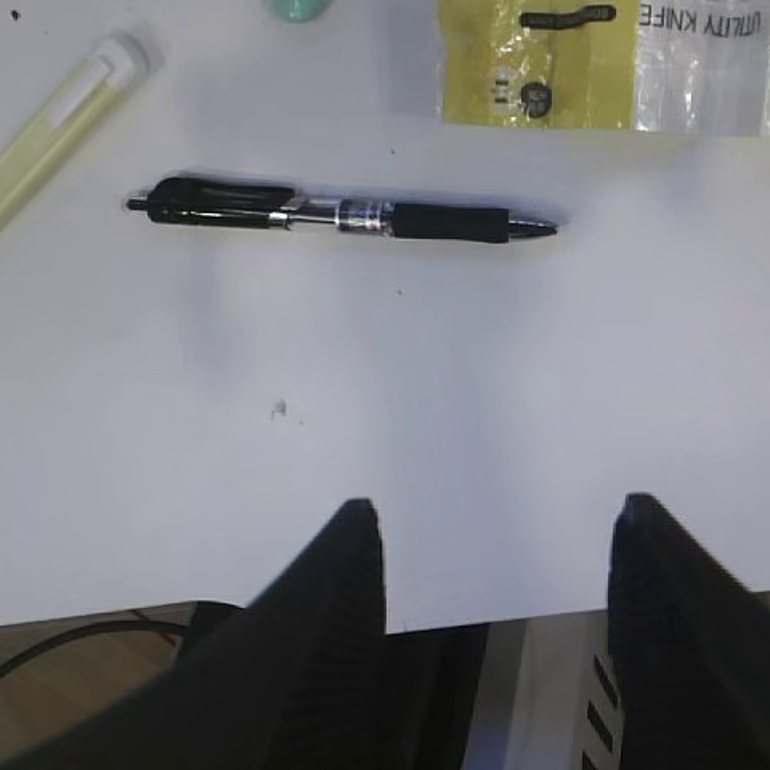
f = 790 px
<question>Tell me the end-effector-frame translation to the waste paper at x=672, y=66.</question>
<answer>That's 57 mm to the right, 54 mm up and 147 mm forward.</answer>
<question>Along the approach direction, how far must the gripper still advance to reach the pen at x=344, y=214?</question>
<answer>Estimated 157 mm.</answer>
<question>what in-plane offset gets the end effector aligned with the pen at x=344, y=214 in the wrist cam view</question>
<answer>Move 45 mm to the left and 8 mm up.</answer>
